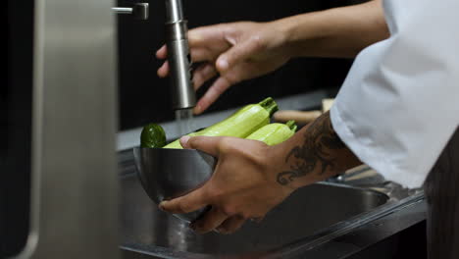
Q: Estimate depth: the green zucchini near (238,122). (in m) Answer in a sentence.
A: Along the camera's viewing axis, the green zucchini near (238,122) is 1.40 m out.
Q: Using depth, how far is the sink basin near (252,234) from the green zucchini near (238,122)? (in m) Answer in a sentence.
A: The direct distance between the sink basin near (252,234) and the green zucchini near (238,122) works out to 0.30 m.
